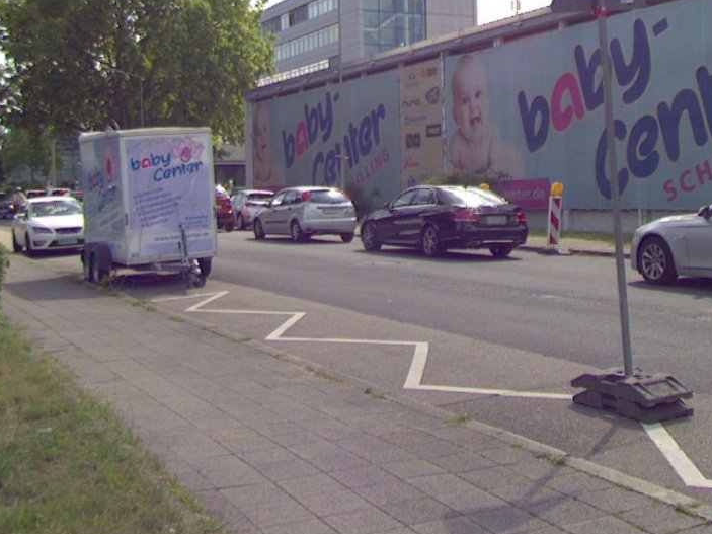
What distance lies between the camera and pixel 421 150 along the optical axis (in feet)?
140

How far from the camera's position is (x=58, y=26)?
197 feet

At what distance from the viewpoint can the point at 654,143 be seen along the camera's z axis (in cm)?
3013

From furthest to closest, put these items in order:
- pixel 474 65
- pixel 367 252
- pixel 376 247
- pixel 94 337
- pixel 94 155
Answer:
pixel 474 65, pixel 376 247, pixel 367 252, pixel 94 155, pixel 94 337

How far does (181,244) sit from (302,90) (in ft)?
124

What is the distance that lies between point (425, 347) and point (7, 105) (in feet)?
215

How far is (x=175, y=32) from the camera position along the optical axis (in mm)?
61582

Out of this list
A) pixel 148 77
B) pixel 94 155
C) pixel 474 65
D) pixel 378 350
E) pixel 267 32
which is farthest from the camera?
pixel 267 32

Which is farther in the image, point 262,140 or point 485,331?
point 262,140

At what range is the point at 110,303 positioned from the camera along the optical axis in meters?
13.6

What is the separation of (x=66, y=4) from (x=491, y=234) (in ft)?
151

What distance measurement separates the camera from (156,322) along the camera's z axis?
11.4 m

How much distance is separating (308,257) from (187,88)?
149 feet

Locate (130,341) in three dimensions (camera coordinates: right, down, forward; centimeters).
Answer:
(-223, 71, 1001)

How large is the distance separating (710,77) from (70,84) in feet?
144

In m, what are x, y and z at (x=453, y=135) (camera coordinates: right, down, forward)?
(3.92, -5.13, 40.26)

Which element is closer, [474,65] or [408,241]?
[408,241]

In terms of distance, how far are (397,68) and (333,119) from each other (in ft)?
22.6

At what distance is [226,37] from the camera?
63.4m

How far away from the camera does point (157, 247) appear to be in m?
16.4

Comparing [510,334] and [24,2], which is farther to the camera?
[24,2]

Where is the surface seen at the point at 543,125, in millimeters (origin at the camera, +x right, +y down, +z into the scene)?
(6560, -4789, 34949)

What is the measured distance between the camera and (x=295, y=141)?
179 feet
